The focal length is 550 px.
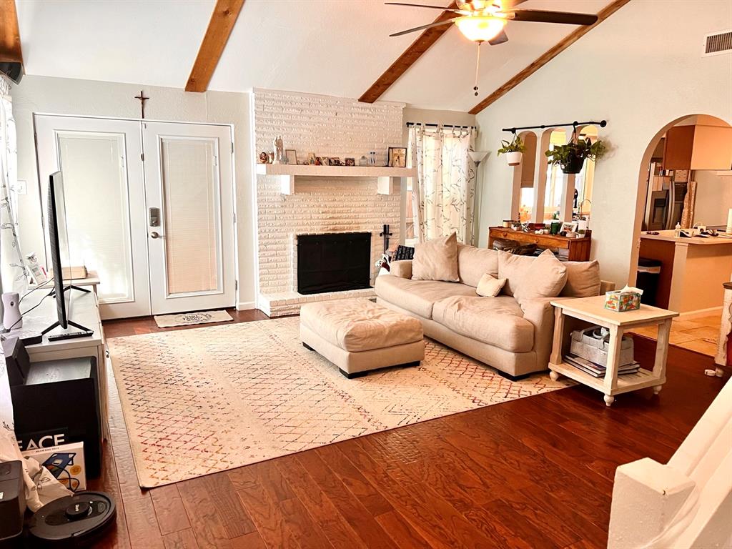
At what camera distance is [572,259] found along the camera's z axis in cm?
595

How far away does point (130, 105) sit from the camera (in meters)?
5.43

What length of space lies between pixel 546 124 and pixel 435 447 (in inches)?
183

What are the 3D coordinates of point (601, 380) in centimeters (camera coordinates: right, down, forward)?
(162, 73, 377)

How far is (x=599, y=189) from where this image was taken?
5.87 m

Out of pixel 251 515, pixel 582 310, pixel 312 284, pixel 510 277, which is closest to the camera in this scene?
pixel 251 515

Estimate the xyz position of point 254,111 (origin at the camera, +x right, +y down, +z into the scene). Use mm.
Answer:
(-1202, -1767, 5910)

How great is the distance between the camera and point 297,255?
20.8ft

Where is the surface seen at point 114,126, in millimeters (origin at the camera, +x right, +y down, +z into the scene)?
(-2490, -1463, 5414)

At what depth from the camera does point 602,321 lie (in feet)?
12.0

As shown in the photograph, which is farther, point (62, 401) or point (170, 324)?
point (170, 324)

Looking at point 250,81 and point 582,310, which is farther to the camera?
point 250,81

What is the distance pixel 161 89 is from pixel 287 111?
132 cm

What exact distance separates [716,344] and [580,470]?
9.77ft

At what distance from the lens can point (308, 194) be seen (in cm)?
641

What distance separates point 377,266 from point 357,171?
1.25 m

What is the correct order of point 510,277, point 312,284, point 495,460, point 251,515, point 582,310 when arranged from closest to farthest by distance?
point 251,515 → point 495,460 → point 582,310 → point 510,277 → point 312,284

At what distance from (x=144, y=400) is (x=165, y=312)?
2383 millimetres

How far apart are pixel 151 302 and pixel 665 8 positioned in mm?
5826

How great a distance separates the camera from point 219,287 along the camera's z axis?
20.3ft

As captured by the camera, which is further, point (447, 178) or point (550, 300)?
point (447, 178)

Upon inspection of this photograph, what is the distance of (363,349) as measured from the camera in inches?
161

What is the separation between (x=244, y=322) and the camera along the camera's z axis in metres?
5.70
